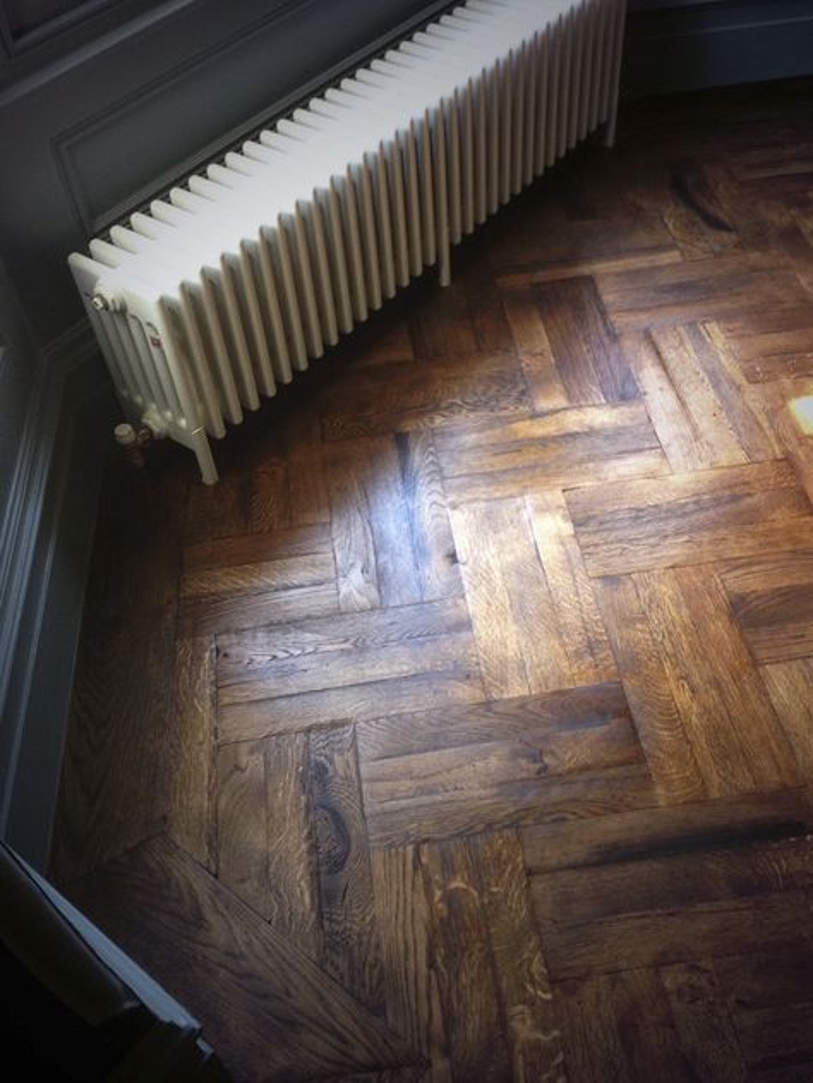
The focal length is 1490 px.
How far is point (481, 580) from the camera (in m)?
2.332
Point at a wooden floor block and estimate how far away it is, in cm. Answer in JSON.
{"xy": [501, 764], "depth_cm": 211.0}
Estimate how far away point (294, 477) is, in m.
2.518
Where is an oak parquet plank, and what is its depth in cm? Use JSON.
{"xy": [515, 805], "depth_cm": 207.0}
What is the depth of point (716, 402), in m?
2.580
